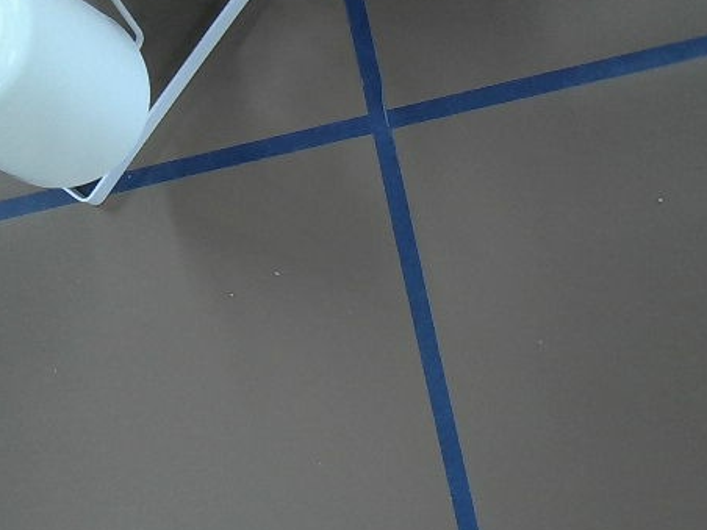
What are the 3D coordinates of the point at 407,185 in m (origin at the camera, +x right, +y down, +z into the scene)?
(0.027, -0.040, 0.371)

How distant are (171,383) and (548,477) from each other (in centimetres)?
19.8

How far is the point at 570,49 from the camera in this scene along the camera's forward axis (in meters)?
0.37

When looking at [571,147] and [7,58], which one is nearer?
[7,58]

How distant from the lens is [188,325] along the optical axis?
375 millimetres

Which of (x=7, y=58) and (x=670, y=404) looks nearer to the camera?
(x=7, y=58)

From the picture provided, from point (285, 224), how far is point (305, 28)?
100 mm

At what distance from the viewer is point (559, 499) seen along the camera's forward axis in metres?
0.36

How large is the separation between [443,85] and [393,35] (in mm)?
36

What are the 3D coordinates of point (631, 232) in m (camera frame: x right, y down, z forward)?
(0.137, -0.016, 0.362)

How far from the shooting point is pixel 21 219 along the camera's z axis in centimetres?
38.4

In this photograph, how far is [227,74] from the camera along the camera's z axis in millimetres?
380

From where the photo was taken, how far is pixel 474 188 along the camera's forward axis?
0.37 metres

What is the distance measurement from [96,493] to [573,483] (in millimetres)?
245

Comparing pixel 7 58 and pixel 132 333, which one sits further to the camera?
pixel 132 333

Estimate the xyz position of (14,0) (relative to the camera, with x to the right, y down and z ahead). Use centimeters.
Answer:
(-10.1, -7.9, 22.0)

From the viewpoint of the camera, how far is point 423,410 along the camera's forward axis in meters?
0.36

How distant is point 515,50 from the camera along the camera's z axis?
0.37 meters

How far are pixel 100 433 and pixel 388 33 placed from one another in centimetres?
25.4

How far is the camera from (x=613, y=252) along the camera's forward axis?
0.36 m

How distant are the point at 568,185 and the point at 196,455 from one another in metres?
0.23
